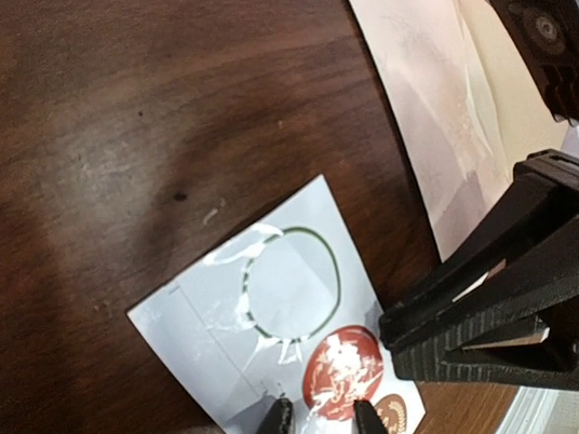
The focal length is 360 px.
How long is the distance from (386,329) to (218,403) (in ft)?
0.193

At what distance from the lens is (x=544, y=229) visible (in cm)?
10.4

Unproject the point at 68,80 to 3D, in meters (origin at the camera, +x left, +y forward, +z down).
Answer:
(0.049, 0.067, -0.030)

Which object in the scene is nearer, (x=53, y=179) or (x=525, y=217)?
(x=53, y=179)

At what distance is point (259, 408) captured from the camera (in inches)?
3.53

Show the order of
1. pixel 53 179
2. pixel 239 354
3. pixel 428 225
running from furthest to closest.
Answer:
pixel 428 225 → pixel 239 354 → pixel 53 179

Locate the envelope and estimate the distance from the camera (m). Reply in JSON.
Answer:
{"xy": [429, 97], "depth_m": 0.146}

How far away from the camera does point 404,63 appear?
13.8 cm

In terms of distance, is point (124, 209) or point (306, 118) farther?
point (306, 118)

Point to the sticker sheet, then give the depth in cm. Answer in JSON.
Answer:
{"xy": [207, 329], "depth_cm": 8.3}

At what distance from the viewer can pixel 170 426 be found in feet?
0.245

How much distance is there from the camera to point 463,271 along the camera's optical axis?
0.349 feet

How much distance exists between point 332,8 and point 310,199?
0.236ft

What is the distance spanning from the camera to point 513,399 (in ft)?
0.698

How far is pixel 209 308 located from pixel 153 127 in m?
0.044

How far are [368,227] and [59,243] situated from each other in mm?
92

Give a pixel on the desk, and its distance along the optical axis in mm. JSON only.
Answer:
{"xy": [126, 86], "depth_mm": 75}

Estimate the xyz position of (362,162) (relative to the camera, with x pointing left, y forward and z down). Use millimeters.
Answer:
(-24, 120, -18)

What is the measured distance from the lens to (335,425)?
10.5 cm

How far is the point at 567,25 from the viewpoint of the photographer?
65 mm
